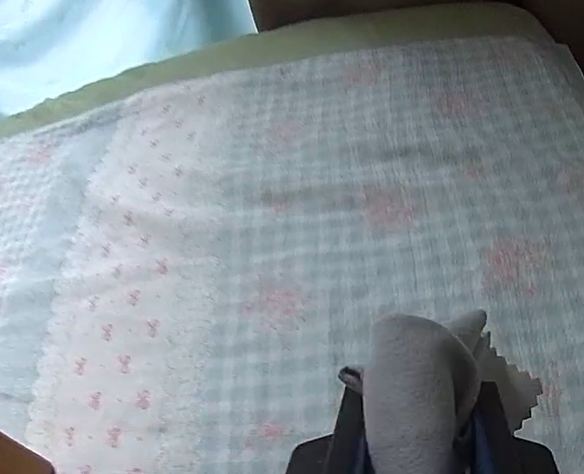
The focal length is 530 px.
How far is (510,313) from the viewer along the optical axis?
1.042 feet

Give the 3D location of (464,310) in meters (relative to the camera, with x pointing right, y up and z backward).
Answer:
(0.111, -0.048, -0.331)

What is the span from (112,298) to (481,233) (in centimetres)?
31.0

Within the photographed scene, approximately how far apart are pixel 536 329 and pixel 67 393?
36.1 cm

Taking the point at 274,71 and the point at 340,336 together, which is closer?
the point at 340,336

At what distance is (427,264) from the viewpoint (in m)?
0.365

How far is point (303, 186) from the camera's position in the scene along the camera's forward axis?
1.493 feet

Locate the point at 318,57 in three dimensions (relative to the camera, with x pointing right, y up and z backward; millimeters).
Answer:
(25, 210, -600)

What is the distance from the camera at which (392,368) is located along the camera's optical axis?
114 mm

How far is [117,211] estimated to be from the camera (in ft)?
1.715

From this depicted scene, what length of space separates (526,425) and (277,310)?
0.623 feet

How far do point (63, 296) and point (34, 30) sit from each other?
737 mm

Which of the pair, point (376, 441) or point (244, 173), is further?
point (244, 173)

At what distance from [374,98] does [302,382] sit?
0.996ft

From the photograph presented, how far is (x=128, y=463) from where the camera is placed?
1.110 ft

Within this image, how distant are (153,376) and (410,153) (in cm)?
27.7

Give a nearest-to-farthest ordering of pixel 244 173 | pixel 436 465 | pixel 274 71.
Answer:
pixel 436 465
pixel 244 173
pixel 274 71

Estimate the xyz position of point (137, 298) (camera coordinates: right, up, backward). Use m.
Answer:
(-0.132, -0.050, -0.435)

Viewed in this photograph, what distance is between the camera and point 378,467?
0.098 metres

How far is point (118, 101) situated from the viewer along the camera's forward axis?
0.684 meters

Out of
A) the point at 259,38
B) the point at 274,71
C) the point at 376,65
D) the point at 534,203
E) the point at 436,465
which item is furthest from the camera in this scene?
the point at 259,38

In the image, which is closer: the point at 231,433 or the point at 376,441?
the point at 376,441

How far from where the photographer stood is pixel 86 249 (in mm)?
502
